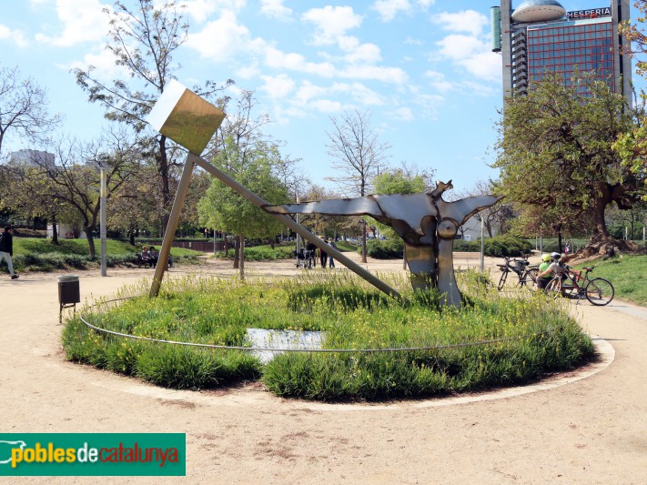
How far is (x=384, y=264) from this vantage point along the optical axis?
35.6 m

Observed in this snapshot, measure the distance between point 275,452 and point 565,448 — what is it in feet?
7.47

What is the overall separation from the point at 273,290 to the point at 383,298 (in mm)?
2266

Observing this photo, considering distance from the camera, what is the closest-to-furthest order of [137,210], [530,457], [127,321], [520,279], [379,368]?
[530,457]
[379,368]
[127,321]
[520,279]
[137,210]

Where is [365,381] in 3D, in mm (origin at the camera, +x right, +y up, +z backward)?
(434, -1443, -5719)

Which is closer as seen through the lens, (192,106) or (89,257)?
(192,106)

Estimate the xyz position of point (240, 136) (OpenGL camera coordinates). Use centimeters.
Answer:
(-545, 695, -3652)

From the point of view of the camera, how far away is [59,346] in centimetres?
842

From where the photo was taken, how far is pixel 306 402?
18.4ft

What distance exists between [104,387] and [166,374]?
0.67 m

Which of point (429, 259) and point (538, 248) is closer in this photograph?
point (429, 259)

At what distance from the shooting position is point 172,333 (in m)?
7.44

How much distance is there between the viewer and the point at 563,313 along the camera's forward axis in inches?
318

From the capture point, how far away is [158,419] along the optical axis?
4.99 metres

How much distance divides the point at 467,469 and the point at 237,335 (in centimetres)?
395

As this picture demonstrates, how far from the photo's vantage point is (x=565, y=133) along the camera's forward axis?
83.2 feet

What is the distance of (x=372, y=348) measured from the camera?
6.18 m

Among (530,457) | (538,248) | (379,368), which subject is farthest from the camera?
(538,248)

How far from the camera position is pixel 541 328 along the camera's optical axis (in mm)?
7352

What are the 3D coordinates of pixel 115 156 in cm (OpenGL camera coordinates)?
(-1199, 493, -3206)

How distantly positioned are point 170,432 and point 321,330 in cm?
312

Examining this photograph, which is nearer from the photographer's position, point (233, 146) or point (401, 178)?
point (233, 146)

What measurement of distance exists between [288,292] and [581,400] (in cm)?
547
